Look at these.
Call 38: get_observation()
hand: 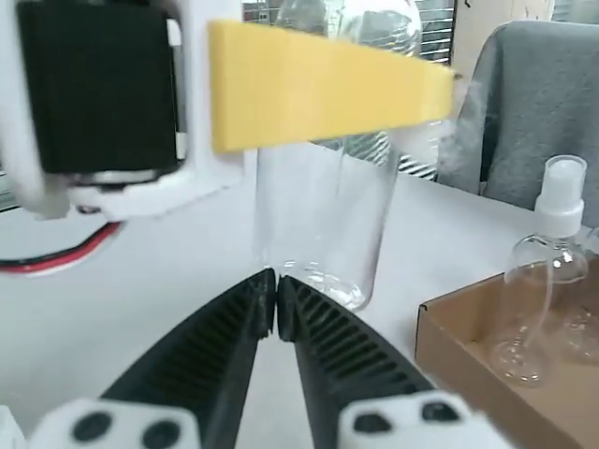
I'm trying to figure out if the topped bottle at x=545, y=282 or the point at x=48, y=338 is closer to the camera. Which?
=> topped bottle at x=545, y=282
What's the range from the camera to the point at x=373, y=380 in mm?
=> 89
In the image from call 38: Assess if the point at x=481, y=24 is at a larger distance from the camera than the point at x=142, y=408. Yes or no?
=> yes
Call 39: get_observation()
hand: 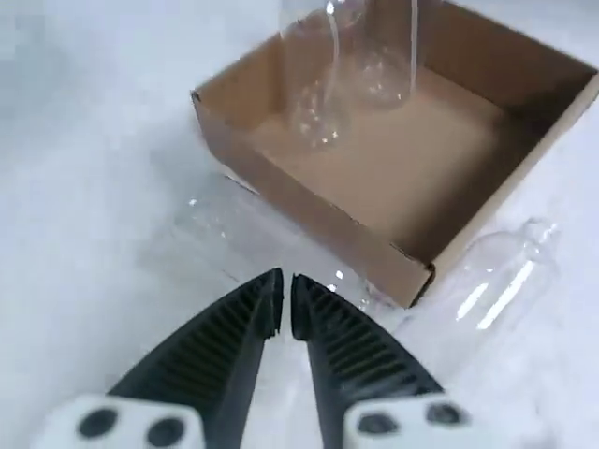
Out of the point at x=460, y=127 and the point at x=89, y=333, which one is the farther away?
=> point at x=460, y=127
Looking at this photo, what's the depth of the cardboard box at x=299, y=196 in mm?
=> 204
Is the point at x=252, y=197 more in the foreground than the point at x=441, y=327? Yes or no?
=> no
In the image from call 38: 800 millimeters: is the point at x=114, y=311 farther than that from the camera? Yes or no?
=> no
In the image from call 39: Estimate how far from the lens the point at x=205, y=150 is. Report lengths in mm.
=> 262
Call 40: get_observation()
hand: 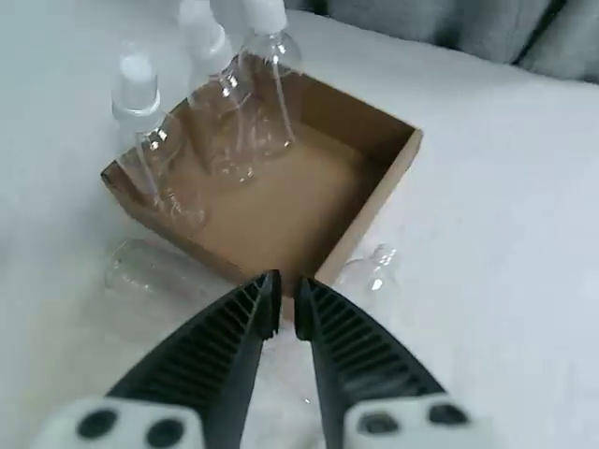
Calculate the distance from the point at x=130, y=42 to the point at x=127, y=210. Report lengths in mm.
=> 202
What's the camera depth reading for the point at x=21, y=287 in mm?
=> 276
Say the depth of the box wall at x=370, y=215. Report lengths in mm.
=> 274
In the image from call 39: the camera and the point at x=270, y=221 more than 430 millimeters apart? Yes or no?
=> no
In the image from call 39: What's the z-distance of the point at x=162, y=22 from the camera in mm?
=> 329
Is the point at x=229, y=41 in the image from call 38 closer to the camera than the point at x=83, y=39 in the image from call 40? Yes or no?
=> yes
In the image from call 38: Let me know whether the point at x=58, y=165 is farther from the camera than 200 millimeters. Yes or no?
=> no
